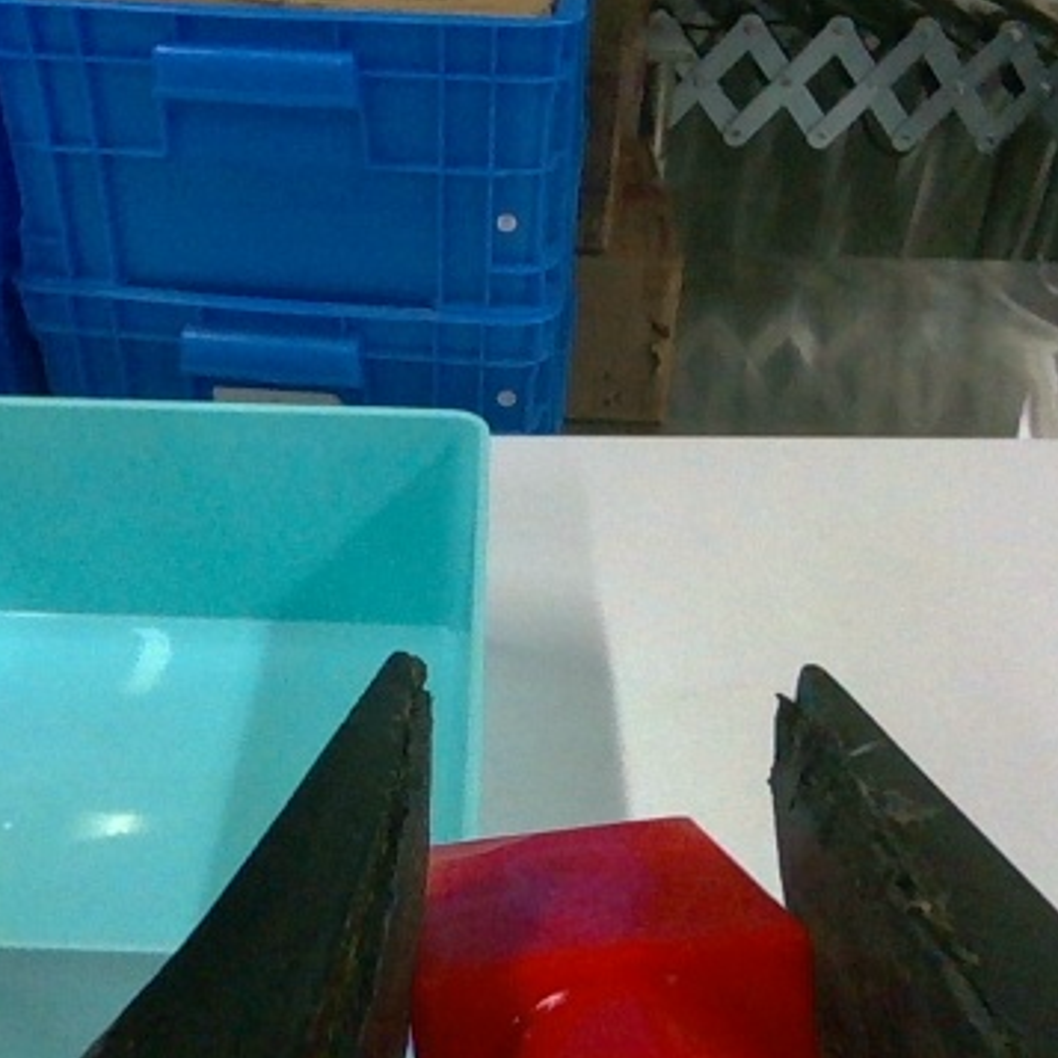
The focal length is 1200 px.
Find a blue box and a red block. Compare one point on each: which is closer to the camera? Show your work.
Blue box: pixel (291, 152), depth ≈ 62.3 cm
Red block: pixel (614, 979), depth ≈ 8.3 cm
Compare the depths: 8.3 < 62.3
Closer: red block
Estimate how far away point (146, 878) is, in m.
0.384
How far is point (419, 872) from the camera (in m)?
0.085
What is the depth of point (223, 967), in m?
0.067
